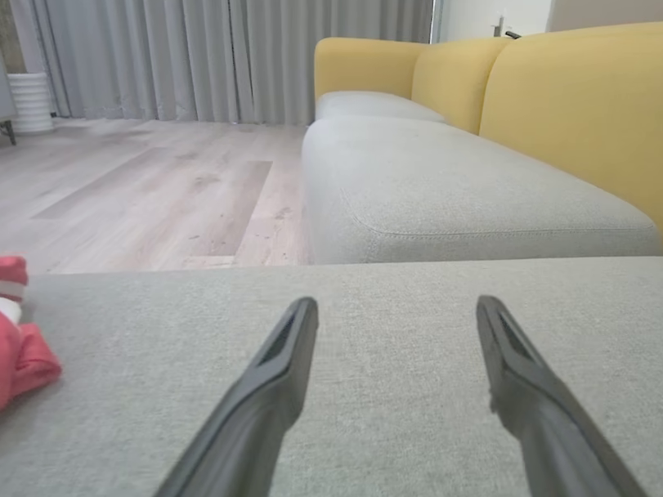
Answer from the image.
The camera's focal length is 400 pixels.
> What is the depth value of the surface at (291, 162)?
Its depth is about 237.2 centimeters.
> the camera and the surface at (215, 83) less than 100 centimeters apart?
no
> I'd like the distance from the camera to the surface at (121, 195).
Roughly 175.6 centimeters.
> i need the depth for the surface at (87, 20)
About 331.8 centimeters.
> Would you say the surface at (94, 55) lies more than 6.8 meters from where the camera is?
no
